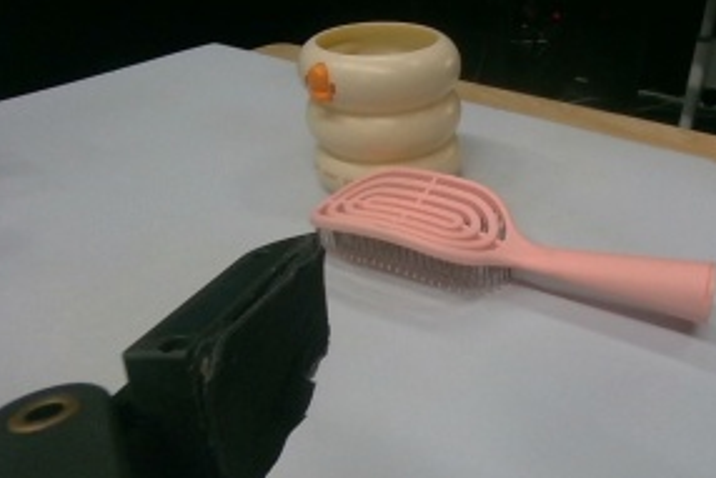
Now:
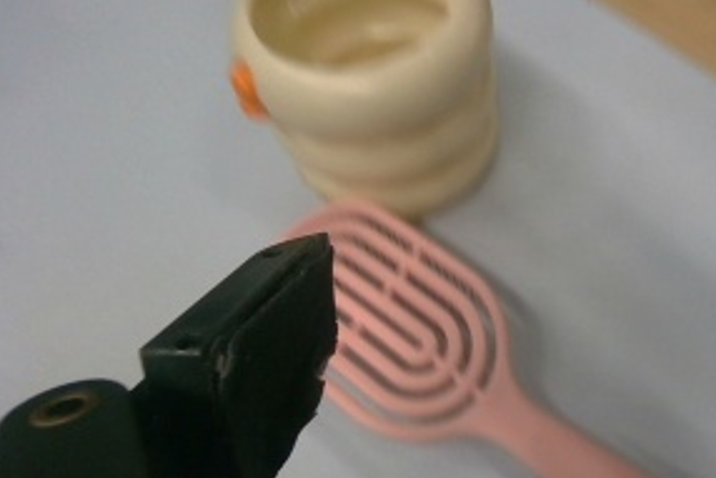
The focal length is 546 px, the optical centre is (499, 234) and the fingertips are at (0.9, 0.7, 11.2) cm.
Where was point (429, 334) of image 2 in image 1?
[456, 215]
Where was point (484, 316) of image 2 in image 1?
[493, 205]
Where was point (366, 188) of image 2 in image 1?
[381, 165]
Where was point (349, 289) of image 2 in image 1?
[391, 203]
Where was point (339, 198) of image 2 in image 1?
[365, 174]
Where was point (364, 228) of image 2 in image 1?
[392, 177]
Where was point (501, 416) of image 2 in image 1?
[518, 250]
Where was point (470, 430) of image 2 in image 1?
[499, 255]
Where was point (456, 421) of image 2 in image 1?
[486, 251]
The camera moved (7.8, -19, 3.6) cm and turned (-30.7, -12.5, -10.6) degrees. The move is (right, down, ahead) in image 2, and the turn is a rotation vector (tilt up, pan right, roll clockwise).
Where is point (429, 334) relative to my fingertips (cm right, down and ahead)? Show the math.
In image 1: (456, 215)
Lens distortion: small
Corrected for the turn = (456, 215) rotated by (30.7, 12.5, 10.6) degrees = (618, -115)
Shift in y = -115 − 334 = -449 px
Pixels from centre = -115 − 234 = -349 px
Depth = (focal length × move down − pixels from centre × move ahead) ÷ shift = (546 × (-19) − (-349) × 3.6) ÷ (-449) = (-10374 − (-1256.4)) ÷ (-449) = -9117.6 ÷ (-449) = 20.3 cm
Right of the camera = (x − centre x) × depth ÷ focal length = (429 − 499) × 20.3 ÷ 546 = -2.6 cm
Down from the camera = (y − centre y) × depth ÷ focal length = (334 − 234) × 20.3 ÷ 546 = 3.7 cm
From the fingertips = (right, down, depth) − fingertips = (-2.6, 3.7, 20.3) − (0.9, 0.7, 11.2) = (-3.5, 3.0, 9.1) cm
Between the fingers? no
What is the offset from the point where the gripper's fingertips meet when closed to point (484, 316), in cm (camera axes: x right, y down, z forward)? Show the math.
In image 1: (493, 205)
Lens distortion: small
Corrected for the turn = (493, 205) rotated by (30.7, 12.5, 10.6) degrees = (666, -123)
Shift in y = -123 − 316 = -439 px
Pixels from centre = -123 − 234 = -357 px
Depth = (focal length × move down − pixels from centre × move ahead) ÷ shift = (546 × (-19) − (-357) × 3.6) ÷ (-439) = (-10374 − (-1285.2)) ÷ (-439) = -9088.8 ÷ (-439) = 20.7 cm
Right of the camera = (x − centre x) × depth ÷ focal length = (484 − 499) × 20.7 ÷ 546 = -0.6 cm
Down from the camera = (y − centre y) × depth ÷ focal length = (316 − 234) × 20.7 ÷ 546 = 3.1 cm
From the fingertips = (right, down, depth) − fingertips = (-0.6, 3.1, 20.7) − (0.9, 0.7, 11.2) = (-1.5, 2.4, 9.5) cm
Between the fingers? no
